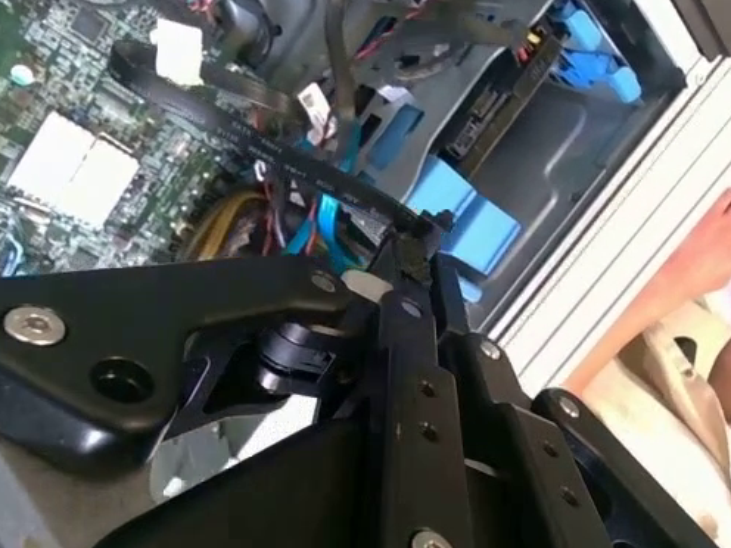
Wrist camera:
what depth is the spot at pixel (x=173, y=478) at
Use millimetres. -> 252 millimetres
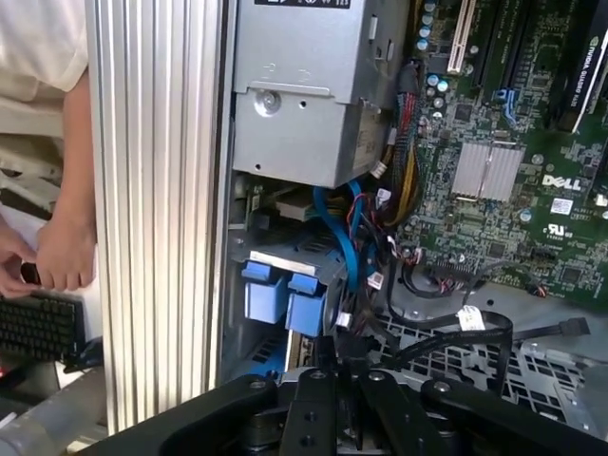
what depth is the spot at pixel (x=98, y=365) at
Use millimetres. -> 660 millimetres
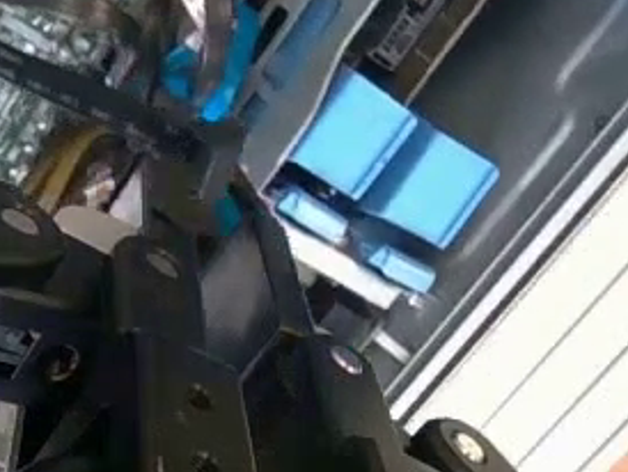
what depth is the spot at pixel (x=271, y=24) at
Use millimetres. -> 275 millimetres
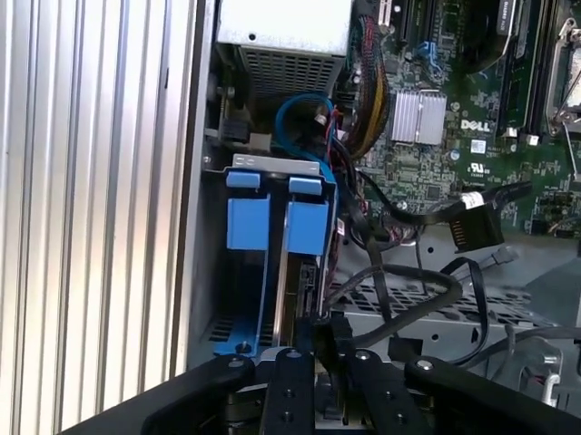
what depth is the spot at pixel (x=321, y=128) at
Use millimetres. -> 238 millimetres
